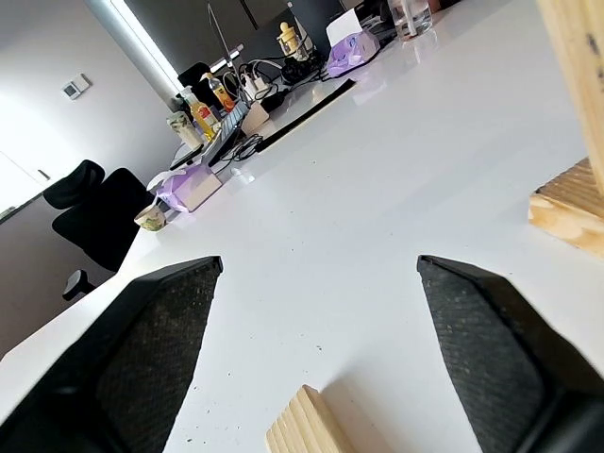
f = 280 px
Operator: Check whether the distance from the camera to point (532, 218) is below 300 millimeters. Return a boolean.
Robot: True
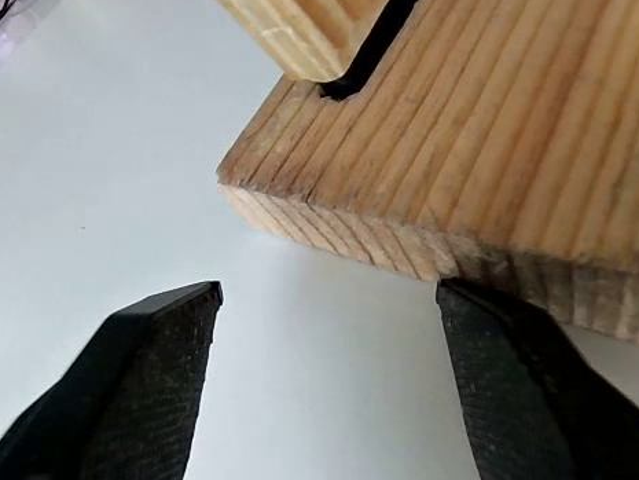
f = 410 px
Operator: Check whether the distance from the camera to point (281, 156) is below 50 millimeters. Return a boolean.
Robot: False
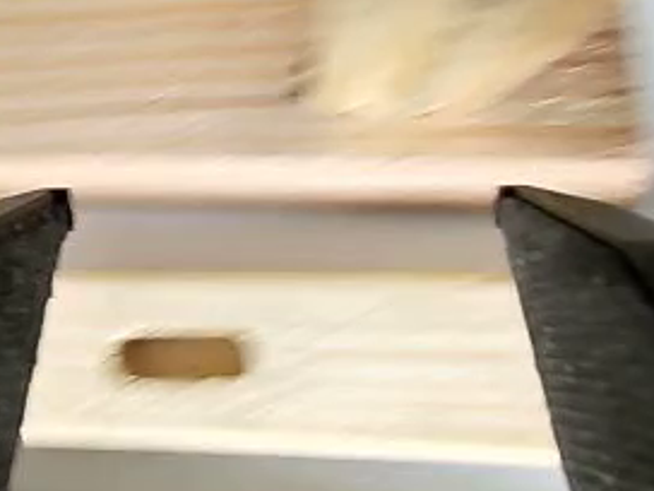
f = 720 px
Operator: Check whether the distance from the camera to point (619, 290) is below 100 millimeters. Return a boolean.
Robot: True
